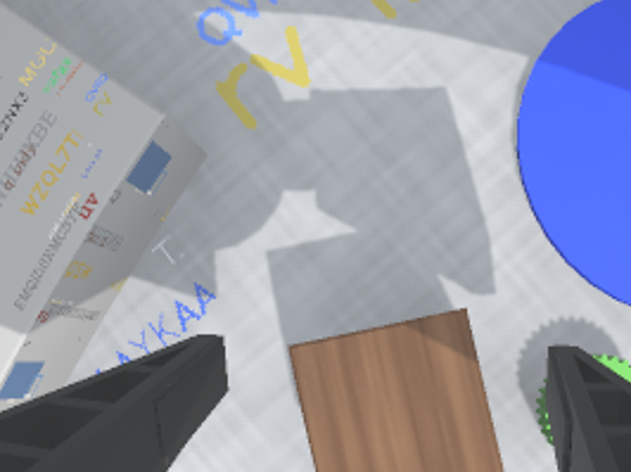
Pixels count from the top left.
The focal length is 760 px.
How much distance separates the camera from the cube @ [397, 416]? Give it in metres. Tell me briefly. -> Maybe 0.151 m.
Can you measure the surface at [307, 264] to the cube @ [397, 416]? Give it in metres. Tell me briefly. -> Looks like 0.058 m.
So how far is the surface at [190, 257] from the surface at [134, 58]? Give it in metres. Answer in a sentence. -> That's roughly 0.061 m.
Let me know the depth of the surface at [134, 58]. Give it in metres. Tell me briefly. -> 0.214 m, roughly.
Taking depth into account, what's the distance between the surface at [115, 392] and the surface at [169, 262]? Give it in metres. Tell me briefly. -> Just about 0.073 m.
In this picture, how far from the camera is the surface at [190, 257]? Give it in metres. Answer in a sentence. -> It's 0.202 m away.
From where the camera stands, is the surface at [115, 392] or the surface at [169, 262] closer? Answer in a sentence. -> The closer one is the surface at [115, 392].
